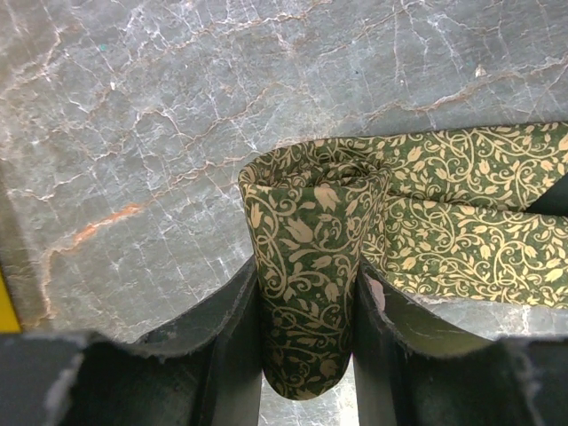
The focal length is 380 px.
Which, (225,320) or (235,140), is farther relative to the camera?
(235,140)

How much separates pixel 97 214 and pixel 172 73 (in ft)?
0.302

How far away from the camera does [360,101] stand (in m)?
0.167

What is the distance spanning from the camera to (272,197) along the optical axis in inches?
3.86

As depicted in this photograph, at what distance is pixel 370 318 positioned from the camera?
9.2 cm

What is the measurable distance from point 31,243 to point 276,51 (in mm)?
189

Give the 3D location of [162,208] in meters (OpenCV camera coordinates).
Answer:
(-0.064, -0.003, 0.210)

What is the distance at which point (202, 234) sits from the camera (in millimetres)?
207

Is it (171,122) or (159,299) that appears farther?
(159,299)

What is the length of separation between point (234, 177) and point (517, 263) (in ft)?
0.438

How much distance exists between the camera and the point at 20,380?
0.109 feet

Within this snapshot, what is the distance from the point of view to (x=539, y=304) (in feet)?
0.510

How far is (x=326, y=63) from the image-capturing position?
168 mm

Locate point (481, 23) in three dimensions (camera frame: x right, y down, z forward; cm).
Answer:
(7.9, -7.5, 14.6)

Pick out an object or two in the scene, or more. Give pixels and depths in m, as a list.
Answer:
- bench [108,133]: 0.209 m

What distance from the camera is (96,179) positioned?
0.717 feet

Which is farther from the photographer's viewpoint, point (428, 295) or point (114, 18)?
point (114, 18)

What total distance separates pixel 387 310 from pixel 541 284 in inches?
4.07
